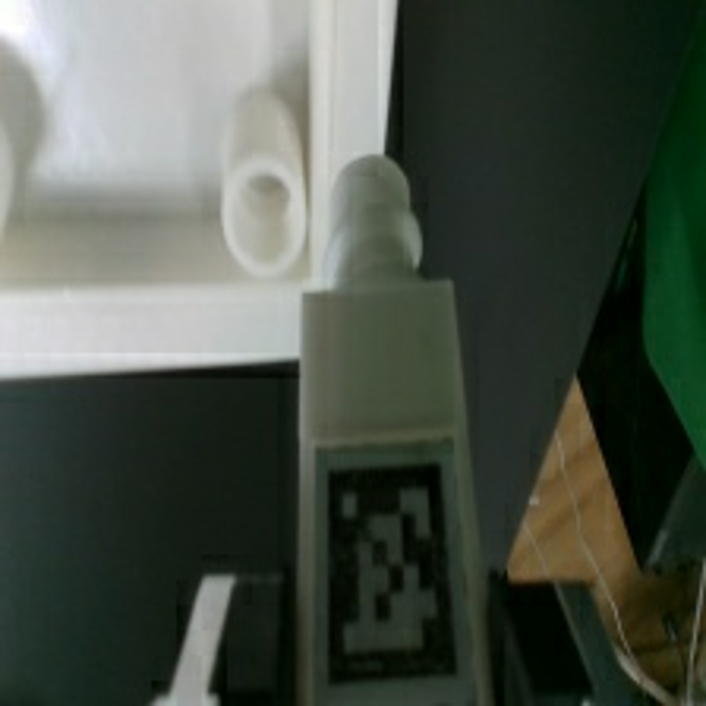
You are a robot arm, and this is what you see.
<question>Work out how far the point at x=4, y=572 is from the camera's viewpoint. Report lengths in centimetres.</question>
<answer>That's 34 cm.</answer>
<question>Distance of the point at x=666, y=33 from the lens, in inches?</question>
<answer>9 in, roughly.</answer>
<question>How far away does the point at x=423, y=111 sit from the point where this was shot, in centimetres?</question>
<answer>Around 23 cm.</answer>
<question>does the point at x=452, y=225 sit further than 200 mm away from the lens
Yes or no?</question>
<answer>Yes.</answer>
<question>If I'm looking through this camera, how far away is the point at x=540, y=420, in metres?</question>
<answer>Depth: 0.37 m.</answer>
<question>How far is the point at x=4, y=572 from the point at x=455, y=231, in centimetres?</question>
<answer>Roughly 33 cm in a straight line.</answer>
